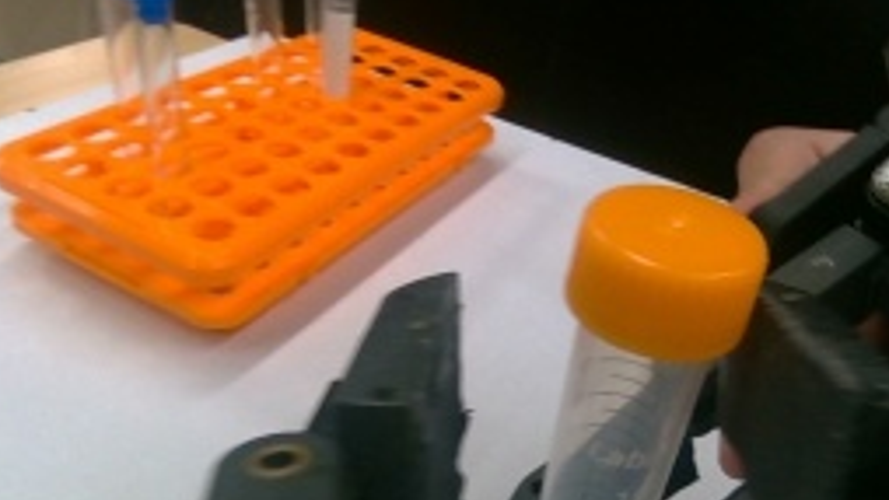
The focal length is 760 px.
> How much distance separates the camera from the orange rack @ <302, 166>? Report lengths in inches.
Approximately 13 in
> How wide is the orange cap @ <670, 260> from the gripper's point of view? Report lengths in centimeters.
Approximately 2 cm
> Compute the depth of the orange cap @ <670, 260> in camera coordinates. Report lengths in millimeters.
Approximately 71 mm
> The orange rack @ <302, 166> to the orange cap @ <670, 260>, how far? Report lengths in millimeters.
Approximately 297 mm
